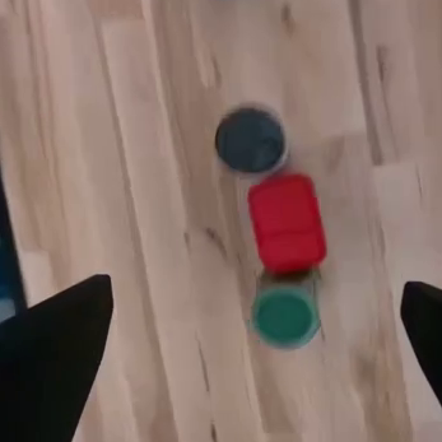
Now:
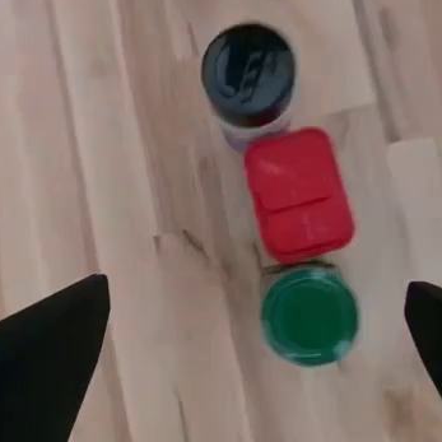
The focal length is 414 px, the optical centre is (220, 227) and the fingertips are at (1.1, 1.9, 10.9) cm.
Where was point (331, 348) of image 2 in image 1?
[298, 338]
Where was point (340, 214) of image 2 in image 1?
[316, 242]
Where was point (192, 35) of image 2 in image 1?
[216, 64]
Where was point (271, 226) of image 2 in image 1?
[265, 245]
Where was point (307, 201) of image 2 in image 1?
[291, 231]
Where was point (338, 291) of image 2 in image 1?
[307, 298]
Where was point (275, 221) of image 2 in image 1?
[268, 242]
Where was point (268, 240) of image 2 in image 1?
[262, 254]
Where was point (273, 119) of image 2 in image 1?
[270, 167]
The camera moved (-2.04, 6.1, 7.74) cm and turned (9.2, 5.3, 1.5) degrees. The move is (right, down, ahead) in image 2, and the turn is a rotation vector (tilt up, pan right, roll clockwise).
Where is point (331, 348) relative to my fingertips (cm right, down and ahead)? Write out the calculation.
Same point in image 1: (298, 338)
Lens distortion: small
Without the rotation = (298, 338) rotated by (-9.2, -5.3, -1.5) degrees = (266, 409)
Disparity in x = 266 − 331 = -65 px
Pixels from centre = 266 − 220 = 46 px
Depth = (focal length × move right − pixels from centre × move ahead) ÷ disparity = (414 × (-2.04) − 46 × 7.74) ÷ (-65) = (-844.56 − 356.04) ÷ (-65) = -1200.6 ÷ (-65) = 18.5 cm
Right of the camera = (x − centre x) × depth ÷ focal length = (331 − 220) × 18.5 ÷ 414 = 5.0 cm
Down from the camera = (y − centre y) × depth ÷ focal length = (348 − 227) × 18.5 ÷ 414 = 5.4 cm
From the fingertips = (right, down, depth) − fingertips = (5.0, 5.4, 18.5) − (1.1, 1.9, 10.9) = (3.9, 3.5, 7.6) cm
Would the fingertips close on that exact spot? no
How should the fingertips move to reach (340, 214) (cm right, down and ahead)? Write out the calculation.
Same point in image 1: (316, 242)
Lens distortion: small
Without the rotation = (316, 242) rotated by (-9.2, -5.3, -1.5) degrees = (279, 307)
Disparity in y = 307 − 214 = 93 px
Pixels from centre = 307 − 227 = 80 px
Depth = (focal length × move down − pixels from centre × move ahead) ÷ disparity = (414 × 6.1 − 80 × 7.74) ÷ 93 = (2525.4 − 619.2) ÷ 93 = 1906.2 ÷ 93 = 20.5 cm
Right of the camera = (x − centre x) × depth ÷ focal length = (340 − 220) × 20.5 ÷ 414 = 5.9 cm
Down from the camera = (y − centre y) × depth ÷ focal length = (214 − 227) × 20.5 ÷ 414 = -0.6 cm
From the fingertips = (right, down, depth) − fingertips = (5.9, -0.6, 20.5) − (1.1, 1.9, 10.9) = (4.8, -2.5, 9.6) cm
Would the fingertips close on that exact spot? no
